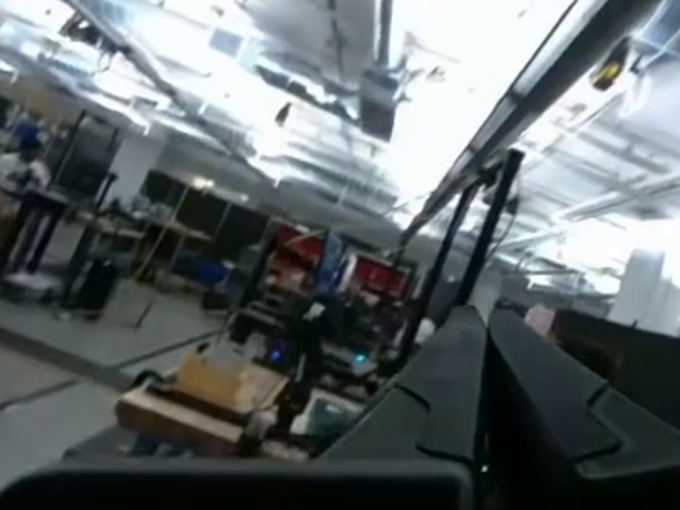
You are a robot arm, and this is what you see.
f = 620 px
Taking depth into account, the spot at pixel (154, 234) and the spot at pixel (296, 279) are 2.3 metres apart.
Judging by eye, the spot at pixel (296, 279) is 4.3 metres from the camera.
Of the spot at pixel (542, 239) and the spot at pixel (154, 234), the more distant from the viewpoint is the spot at pixel (154, 234).
